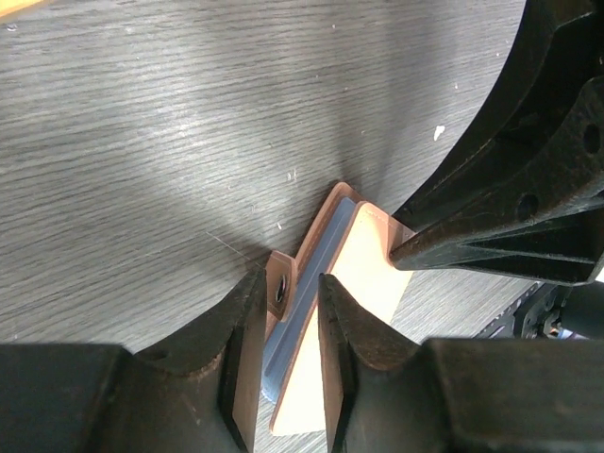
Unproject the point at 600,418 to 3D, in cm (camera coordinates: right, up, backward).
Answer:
(2.2, -1.4, -3.0)

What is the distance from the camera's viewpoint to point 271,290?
0.177 metres

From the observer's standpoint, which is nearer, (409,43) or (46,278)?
(46,278)

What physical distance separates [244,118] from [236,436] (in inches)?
4.35

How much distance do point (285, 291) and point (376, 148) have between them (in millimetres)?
84

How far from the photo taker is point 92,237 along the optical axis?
130 mm

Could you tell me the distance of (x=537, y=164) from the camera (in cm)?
12.2

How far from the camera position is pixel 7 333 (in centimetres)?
12.2

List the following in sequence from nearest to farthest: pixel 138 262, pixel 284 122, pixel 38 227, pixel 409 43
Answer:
pixel 38 227
pixel 138 262
pixel 284 122
pixel 409 43

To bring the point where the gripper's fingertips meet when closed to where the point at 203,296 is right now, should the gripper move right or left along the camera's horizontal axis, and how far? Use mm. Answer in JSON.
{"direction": "left", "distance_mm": 36}

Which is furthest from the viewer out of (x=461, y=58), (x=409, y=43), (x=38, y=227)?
(x=461, y=58)

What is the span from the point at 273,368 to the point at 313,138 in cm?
10.0

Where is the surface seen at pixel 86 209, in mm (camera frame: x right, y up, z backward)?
(-68, 5, -127)

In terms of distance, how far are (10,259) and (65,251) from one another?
0.014 meters

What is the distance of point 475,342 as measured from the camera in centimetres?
3.5

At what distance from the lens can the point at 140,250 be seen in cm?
14.1

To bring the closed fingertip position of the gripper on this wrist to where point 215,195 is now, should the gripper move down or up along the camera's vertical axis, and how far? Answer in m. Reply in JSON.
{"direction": "up", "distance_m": 0.030}

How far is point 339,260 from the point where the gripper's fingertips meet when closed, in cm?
3.1

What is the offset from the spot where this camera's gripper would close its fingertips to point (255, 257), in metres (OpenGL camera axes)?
(-0.016, 0.006, -0.026)

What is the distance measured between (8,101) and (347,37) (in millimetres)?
126

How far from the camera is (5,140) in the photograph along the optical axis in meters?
0.108

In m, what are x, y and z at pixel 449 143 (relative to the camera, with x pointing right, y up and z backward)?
(0.088, 0.049, -0.243)

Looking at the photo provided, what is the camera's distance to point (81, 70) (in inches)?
4.53

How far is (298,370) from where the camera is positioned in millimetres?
168

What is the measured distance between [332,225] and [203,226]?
5.7 centimetres

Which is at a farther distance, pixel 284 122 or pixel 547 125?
pixel 284 122

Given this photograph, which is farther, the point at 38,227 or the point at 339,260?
the point at 339,260
